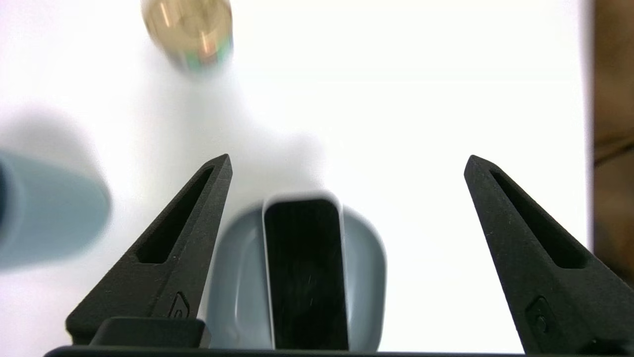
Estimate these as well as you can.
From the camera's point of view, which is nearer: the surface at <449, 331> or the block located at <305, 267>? The block located at <305, 267>.
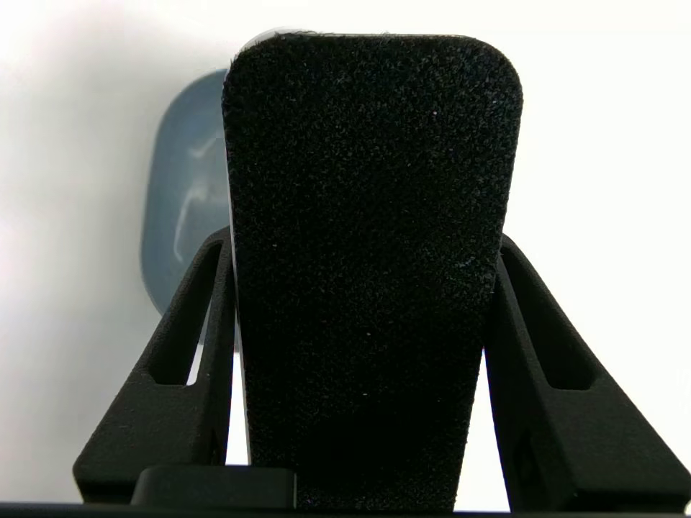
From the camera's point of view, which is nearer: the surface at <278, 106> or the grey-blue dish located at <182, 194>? The surface at <278, 106>.
